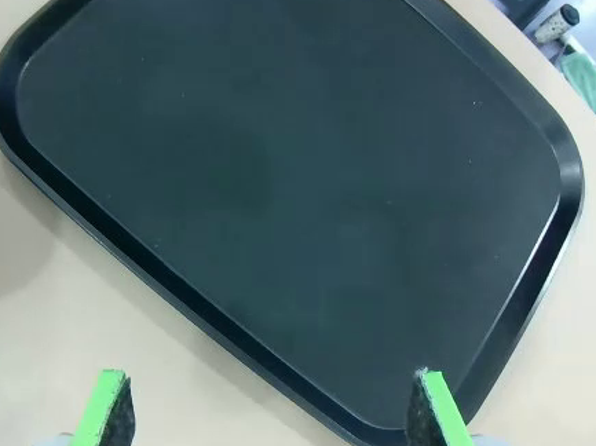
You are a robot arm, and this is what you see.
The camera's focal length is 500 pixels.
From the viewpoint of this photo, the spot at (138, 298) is 246 millimeters away.
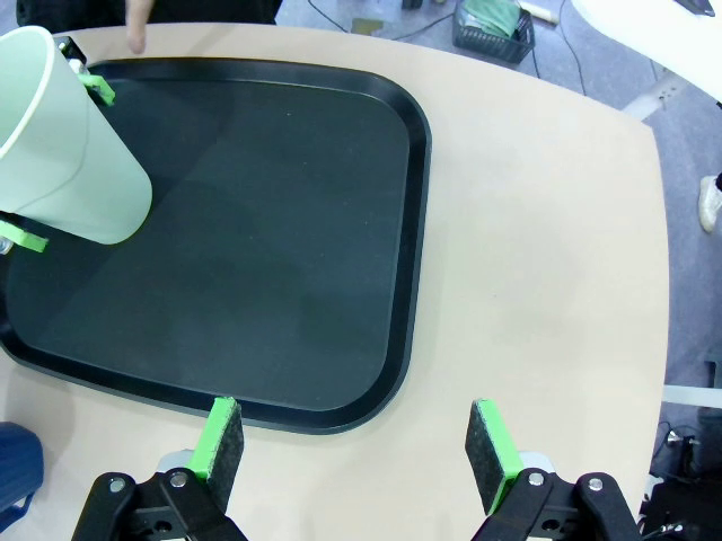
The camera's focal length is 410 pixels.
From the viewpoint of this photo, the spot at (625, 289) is 302 millimeters away.
